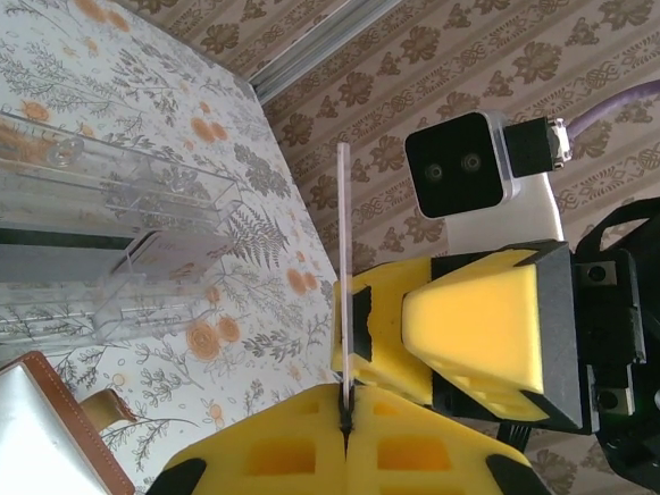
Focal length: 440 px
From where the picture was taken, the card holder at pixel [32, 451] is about 227 millimetres away.
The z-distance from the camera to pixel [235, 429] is 72 millimetres.
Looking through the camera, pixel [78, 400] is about 290 millimetres away.
